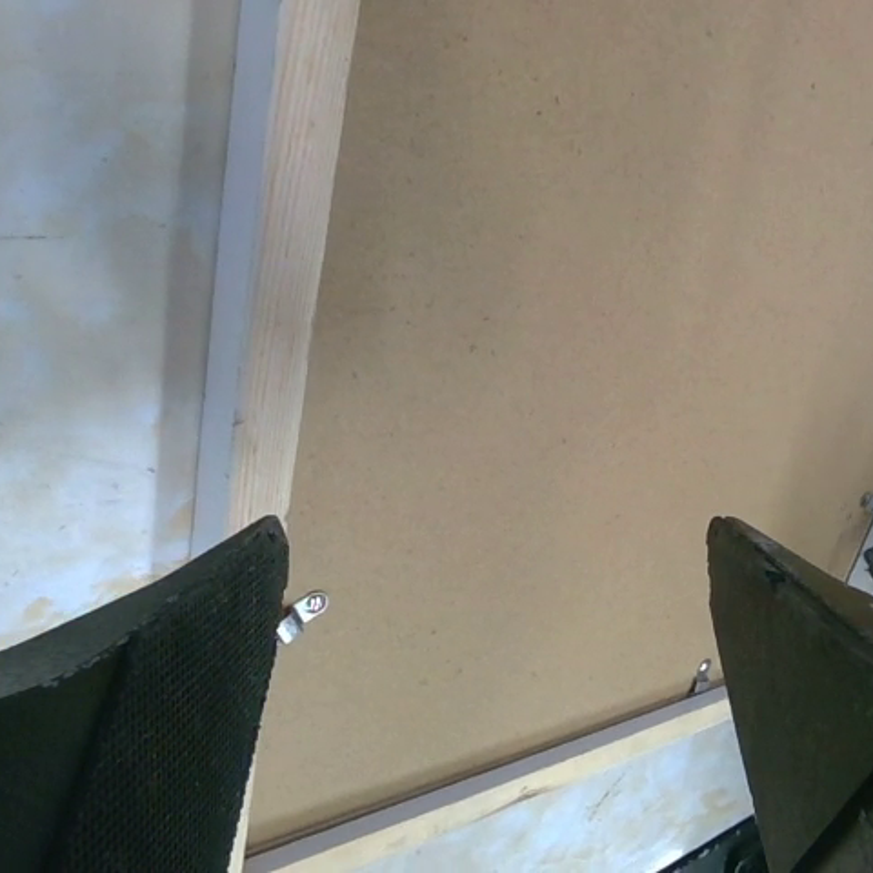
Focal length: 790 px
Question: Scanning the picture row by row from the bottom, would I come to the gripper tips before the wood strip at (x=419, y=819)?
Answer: no

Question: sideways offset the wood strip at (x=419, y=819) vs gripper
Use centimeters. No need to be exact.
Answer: left by 3 centimeters

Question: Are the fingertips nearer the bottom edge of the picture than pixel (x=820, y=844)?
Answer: no

